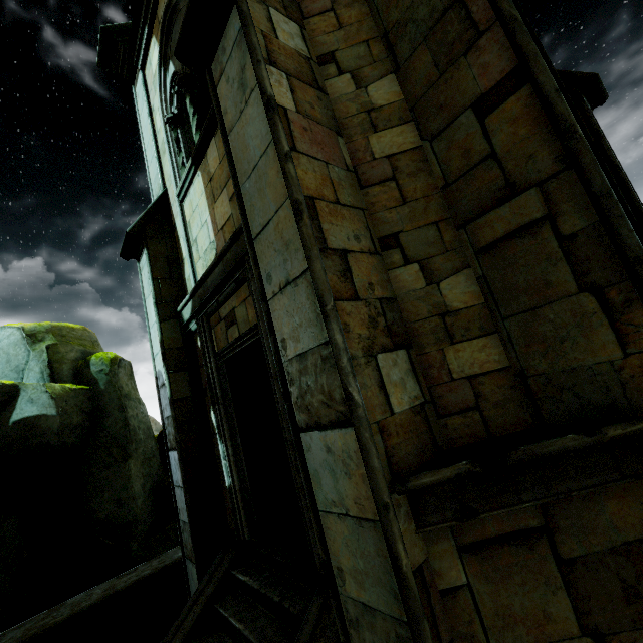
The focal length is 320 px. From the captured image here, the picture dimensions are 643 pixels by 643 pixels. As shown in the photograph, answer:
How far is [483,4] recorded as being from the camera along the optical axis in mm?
2416

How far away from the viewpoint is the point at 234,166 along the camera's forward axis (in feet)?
9.81

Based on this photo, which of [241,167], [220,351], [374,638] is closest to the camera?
[374,638]

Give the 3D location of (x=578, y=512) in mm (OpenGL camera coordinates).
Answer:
(1510, -1126, -1891)

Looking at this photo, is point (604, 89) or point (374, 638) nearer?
point (374, 638)

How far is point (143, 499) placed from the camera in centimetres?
773

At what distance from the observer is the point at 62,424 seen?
7090 mm

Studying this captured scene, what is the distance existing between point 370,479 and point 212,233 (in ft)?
13.5

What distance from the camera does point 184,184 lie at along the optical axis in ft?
17.6

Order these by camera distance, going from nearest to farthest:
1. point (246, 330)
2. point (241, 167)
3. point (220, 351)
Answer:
point (241, 167)
point (246, 330)
point (220, 351)

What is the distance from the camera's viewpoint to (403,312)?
2611 millimetres

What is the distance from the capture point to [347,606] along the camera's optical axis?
218cm

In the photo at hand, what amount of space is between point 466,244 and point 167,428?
211 inches

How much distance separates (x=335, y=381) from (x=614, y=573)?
190 centimetres

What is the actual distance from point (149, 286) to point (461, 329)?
5.38m

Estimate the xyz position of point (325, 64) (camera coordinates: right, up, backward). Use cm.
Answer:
(3, 252, -316)

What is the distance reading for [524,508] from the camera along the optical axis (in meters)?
1.93

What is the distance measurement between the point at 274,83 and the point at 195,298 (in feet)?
10.7

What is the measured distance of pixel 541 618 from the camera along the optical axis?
182 cm

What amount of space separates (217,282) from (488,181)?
130 inches

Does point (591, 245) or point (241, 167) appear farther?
point (241, 167)

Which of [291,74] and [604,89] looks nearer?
[291,74]

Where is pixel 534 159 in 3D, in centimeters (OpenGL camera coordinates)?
(148, 113, -223)
